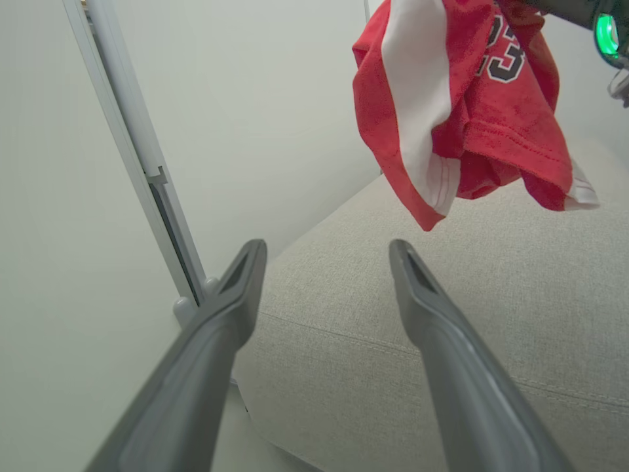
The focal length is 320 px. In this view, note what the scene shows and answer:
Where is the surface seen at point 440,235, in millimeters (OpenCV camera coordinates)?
(170, -1, 416)

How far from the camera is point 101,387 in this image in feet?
1.844

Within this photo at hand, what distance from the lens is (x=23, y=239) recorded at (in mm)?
461

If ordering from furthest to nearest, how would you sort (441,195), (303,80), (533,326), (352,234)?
(303,80), (352,234), (533,326), (441,195)

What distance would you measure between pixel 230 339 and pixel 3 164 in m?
0.545

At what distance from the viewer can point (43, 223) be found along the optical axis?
1.572 ft

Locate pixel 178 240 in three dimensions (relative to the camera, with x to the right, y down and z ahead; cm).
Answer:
(-27.5, 1.0, 67.3)

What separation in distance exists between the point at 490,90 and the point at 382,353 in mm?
247

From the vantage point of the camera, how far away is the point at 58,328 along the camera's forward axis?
1.655 feet

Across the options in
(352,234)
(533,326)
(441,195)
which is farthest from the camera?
(352,234)

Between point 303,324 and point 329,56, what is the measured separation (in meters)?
0.970

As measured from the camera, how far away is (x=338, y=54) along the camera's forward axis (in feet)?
3.546

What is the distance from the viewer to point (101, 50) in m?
0.525

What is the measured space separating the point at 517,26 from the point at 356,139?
3.636 feet

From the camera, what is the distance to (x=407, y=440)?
30.3 cm

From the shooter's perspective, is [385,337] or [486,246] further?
[486,246]

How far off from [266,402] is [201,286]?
356 mm

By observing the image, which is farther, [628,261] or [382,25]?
[628,261]

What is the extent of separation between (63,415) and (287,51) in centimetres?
92.4

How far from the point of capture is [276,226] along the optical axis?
0.905 m

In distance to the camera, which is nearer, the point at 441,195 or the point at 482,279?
the point at 441,195

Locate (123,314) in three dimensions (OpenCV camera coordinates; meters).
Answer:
(-0.335, 0.138, 0.585)

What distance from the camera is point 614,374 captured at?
221 millimetres
